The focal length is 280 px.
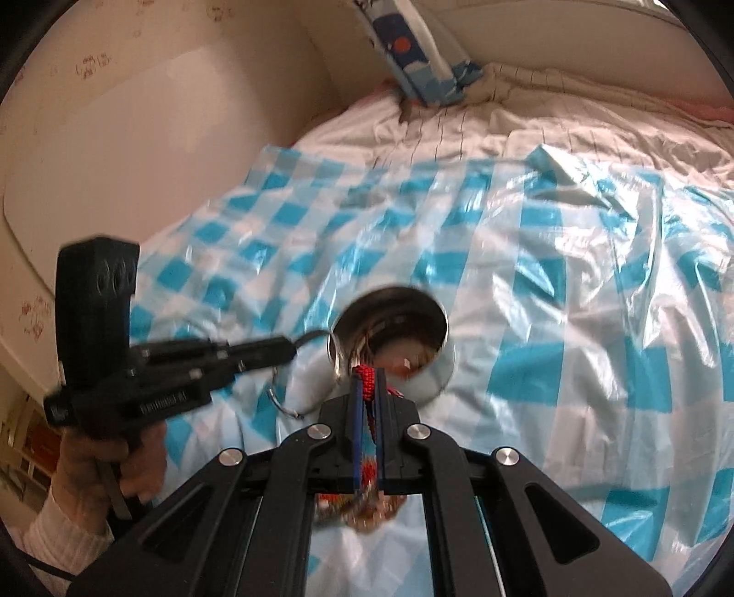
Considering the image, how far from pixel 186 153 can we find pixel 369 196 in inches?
24.32

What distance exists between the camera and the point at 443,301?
0.272 meters

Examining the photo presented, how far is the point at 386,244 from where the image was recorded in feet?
1.234

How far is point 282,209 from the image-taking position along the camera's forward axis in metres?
0.514

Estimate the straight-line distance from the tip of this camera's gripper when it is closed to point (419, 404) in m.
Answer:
0.098

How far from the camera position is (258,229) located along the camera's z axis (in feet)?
1.598

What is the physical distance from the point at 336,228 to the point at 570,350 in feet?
1.290

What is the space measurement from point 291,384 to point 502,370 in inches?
7.14

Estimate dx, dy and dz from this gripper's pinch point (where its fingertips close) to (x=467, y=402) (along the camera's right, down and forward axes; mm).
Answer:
(74, 35, 67)

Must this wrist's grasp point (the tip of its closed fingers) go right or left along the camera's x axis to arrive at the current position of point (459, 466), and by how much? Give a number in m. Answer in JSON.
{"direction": "right", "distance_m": 0.022}

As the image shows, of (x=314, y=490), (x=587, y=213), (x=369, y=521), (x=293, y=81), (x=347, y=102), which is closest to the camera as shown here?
(x=314, y=490)

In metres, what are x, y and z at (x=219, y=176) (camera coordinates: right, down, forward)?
(-0.467, -0.412, 0.722)

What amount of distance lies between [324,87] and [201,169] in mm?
673

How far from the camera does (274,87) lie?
76.9 cm

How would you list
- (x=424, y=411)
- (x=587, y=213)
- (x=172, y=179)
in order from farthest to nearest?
(x=172, y=179) → (x=587, y=213) → (x=424, y=411)

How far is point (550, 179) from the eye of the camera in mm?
340

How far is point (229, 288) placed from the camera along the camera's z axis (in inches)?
15.42

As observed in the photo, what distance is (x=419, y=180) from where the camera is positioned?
0.480 m

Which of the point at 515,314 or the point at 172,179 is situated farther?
the point at 172,179

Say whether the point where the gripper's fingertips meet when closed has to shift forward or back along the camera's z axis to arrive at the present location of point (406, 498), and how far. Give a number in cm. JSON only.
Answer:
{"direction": "forward", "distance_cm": 3.3}

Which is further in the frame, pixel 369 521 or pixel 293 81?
pixel 293 81

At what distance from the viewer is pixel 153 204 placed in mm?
584

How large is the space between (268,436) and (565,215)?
42.3 centimetres

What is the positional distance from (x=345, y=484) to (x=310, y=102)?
124.1cm

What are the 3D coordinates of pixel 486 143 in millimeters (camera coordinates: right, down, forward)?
(250, -348, 487)

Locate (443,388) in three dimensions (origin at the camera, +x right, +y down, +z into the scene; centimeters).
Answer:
(6.0, 6.4, 21.3)

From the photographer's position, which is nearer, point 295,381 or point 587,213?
point 295,381
